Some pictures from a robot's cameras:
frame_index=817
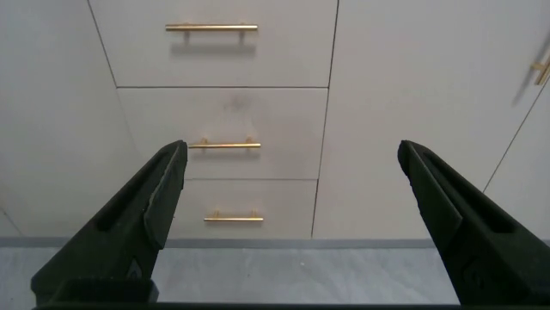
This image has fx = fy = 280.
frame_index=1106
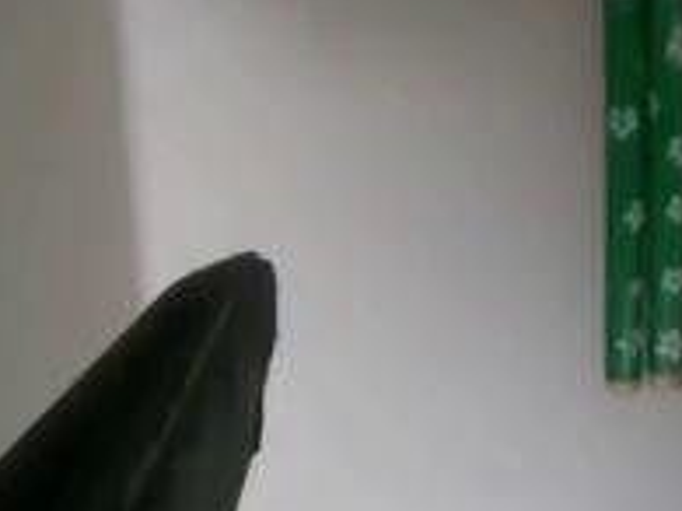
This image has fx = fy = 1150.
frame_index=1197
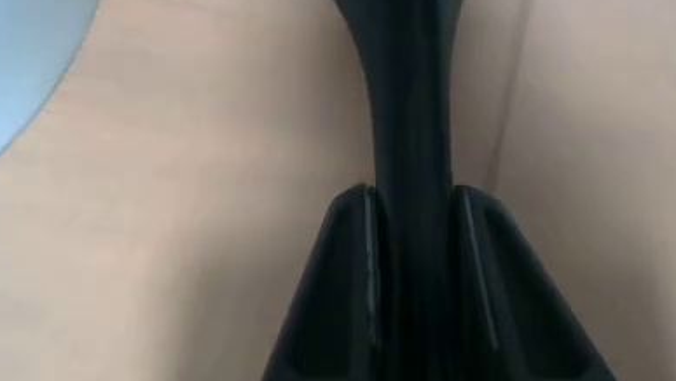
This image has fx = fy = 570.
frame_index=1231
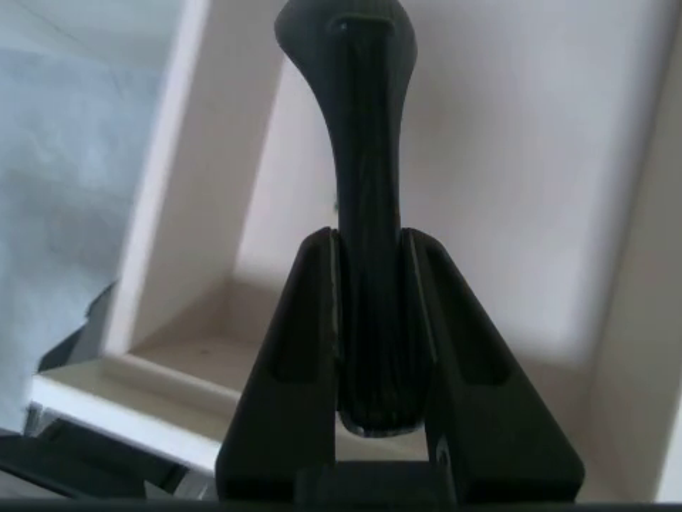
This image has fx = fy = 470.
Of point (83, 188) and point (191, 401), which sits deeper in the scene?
point (83, 188)
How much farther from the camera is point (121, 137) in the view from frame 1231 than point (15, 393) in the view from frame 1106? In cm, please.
73.2 cm
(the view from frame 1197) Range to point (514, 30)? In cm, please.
17.7 cm
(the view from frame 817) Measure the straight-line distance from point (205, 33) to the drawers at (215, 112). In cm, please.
14.7 cm
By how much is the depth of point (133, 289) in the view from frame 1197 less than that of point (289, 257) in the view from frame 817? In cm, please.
67.0 cm
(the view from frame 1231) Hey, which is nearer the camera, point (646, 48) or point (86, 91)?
point (646, 48)
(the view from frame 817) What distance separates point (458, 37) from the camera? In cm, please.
46.6 cm
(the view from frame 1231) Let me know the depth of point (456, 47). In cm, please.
41.5 cm
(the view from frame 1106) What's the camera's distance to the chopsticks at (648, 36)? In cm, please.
19.3 cm
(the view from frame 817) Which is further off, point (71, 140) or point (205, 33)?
point (71, 140)
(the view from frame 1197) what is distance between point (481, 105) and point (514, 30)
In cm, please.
2.9 cm
